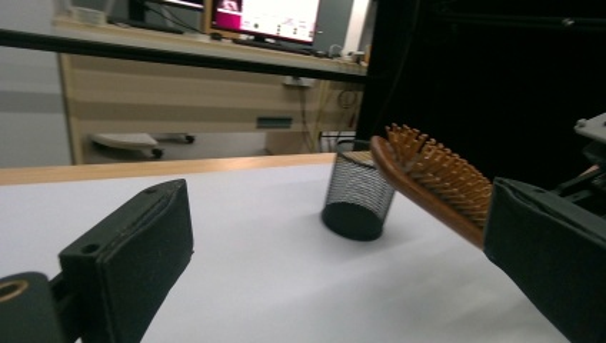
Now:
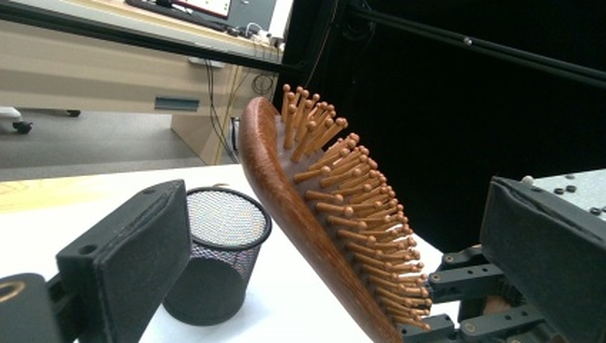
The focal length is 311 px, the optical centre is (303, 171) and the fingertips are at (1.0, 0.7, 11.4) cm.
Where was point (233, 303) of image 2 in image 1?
[377, 230]
